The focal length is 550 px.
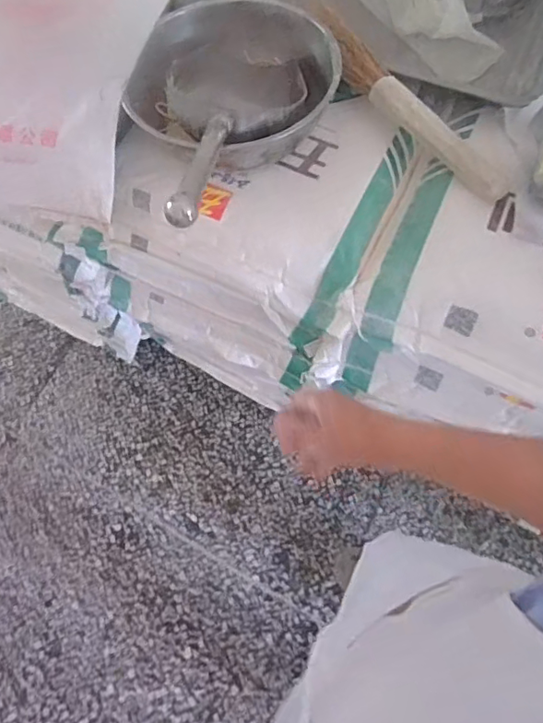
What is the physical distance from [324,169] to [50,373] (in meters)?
1.141

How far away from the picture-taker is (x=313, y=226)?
2.306ft

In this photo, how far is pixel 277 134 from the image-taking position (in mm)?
637

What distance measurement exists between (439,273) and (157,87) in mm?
458

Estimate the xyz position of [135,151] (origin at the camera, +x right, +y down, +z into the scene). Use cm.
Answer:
(-19.7, -30.5, 73.8)

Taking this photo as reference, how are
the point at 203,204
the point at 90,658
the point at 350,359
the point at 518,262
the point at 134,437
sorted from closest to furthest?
the point at 518,262 < the point at 203,204 < the point at 350,359 < the point at 90,658 < the point at 134,437

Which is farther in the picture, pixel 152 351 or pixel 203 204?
pixel 152 351

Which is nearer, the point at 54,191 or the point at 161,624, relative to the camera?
the point at 54,191

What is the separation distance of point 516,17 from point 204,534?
1.259 metres

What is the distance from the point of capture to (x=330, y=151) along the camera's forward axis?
2.388 ft

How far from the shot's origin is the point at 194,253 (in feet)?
2.543

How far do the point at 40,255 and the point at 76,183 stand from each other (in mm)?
411

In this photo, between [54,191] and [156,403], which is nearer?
[54,191]

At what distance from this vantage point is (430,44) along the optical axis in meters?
0.780

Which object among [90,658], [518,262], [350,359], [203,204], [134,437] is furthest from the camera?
[134,437]

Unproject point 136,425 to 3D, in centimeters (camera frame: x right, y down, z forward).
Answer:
(-36.0, 15.1, 151.3)

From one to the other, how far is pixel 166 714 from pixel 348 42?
1364mm

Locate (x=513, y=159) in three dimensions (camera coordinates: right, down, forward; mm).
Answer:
(318, -268, 691)

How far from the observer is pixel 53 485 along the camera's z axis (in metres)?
1.480

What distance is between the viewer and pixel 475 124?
0.734 meters

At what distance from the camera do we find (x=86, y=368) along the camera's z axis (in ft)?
5.121

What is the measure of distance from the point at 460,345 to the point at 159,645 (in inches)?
41.00

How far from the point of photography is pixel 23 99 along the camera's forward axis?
669 millimetres
